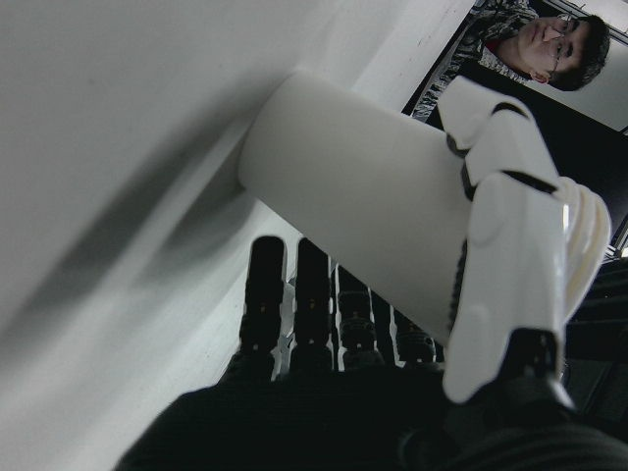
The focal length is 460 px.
Range to point [246, 433]?
[1] 0.04 m
[2] 0.08 m
Answer: 2
Could you tell me how far apart point [425, 194] and point [511, 456] really are?
[1] 0.16 m
[2] 0.08 m
Answer: 2
Less than 0.03 m between the lens and point [579, 448]?
[1] Yes
[2] No
Answer: 2
